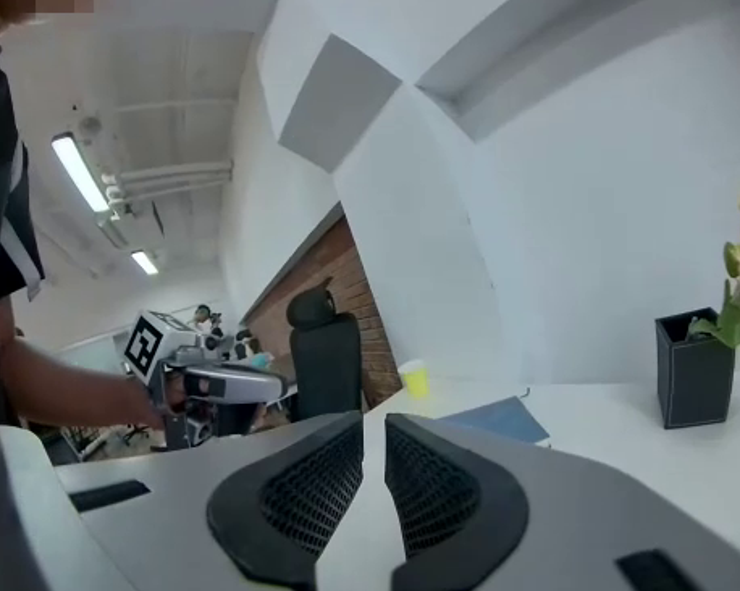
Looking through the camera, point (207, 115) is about 1.63 m away.
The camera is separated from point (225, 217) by 2.86 m.
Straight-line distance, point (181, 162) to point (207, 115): 0.69 m.
